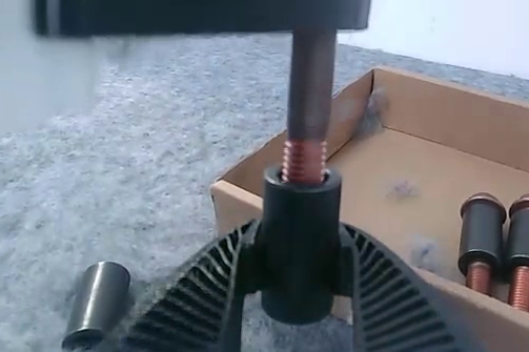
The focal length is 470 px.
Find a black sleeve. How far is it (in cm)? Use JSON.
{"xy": [301, 239], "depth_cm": 10.9}
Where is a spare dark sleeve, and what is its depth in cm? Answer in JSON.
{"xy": [95, 304], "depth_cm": 17.9}
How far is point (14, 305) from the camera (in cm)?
18.7
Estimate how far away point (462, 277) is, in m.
0.20
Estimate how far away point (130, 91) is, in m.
0.35
